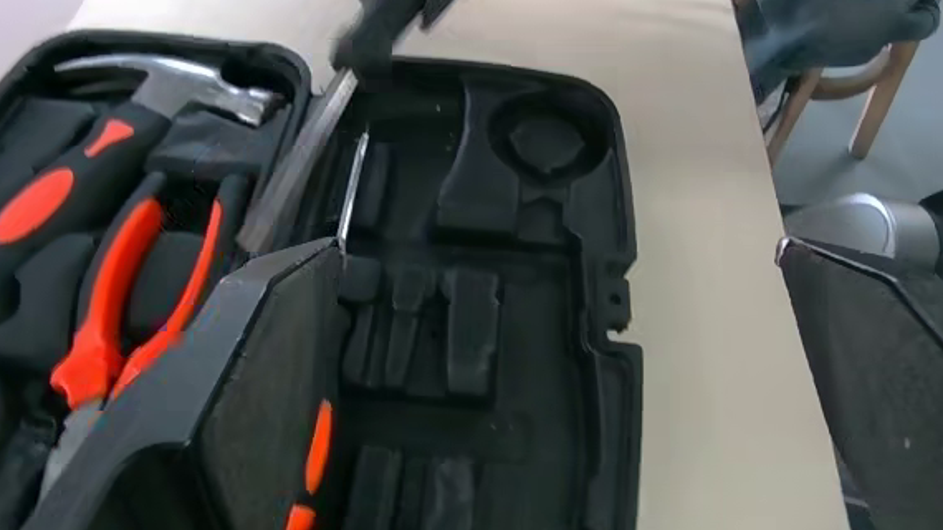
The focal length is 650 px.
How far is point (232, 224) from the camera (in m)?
0.25
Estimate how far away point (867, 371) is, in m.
0.08
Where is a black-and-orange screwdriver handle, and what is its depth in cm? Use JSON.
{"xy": [75, 196], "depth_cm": 25.8}
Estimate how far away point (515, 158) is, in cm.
29.0
